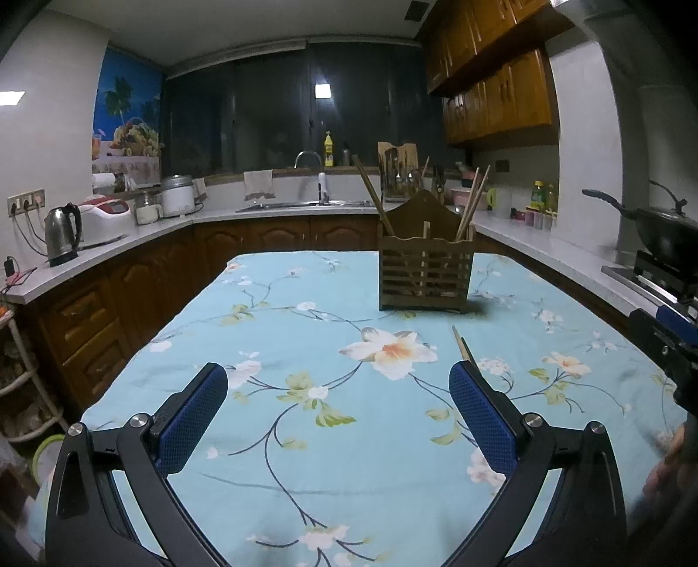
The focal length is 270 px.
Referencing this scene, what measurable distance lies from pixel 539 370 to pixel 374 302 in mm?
279

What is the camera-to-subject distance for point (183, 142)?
1.822 m

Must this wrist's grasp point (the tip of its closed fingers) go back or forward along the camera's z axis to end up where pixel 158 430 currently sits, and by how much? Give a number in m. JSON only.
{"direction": "back", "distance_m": 0.073}

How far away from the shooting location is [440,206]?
40.4cm

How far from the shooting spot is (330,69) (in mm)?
1650

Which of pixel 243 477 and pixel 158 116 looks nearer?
pixel 243 477

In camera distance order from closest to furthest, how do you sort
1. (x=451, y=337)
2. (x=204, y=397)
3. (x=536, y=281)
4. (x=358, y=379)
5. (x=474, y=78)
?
(x=204, y=397) → (x=358, y=379) → (x=451, y=337) → (x=536, y=281) → (x=474, y=78)

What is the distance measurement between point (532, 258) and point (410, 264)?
1.632ft

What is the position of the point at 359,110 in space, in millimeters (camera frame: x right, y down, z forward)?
(185, -1367, 1766)

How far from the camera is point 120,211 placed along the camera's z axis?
892 millimetres

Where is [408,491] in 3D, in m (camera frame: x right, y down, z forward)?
(0.052, 0.145, 0.145)

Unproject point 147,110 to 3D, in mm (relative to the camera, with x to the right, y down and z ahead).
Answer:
(-1571, -1468, 1460)

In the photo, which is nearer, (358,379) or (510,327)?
(358,379)

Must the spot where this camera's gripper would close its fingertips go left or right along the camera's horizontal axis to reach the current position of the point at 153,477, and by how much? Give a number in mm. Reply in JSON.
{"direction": "left", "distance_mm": 43}

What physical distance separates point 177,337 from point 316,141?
6.314ft

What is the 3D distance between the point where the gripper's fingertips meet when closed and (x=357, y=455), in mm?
110

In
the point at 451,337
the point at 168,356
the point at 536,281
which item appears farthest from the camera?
the point at 536,281

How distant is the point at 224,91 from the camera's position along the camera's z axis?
1697 mm

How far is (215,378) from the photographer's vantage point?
96 mm

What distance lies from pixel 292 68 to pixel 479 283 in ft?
7.244

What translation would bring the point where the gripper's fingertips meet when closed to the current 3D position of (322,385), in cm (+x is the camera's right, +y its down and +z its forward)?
(-1.4, 6.5, 12.9)

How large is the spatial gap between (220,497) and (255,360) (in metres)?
0.174

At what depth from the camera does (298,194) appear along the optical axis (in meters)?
1.862

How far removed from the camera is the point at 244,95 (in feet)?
5.651

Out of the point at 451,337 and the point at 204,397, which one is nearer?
the point at 204,397

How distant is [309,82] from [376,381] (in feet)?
7.416

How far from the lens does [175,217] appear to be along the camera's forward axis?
1.567m
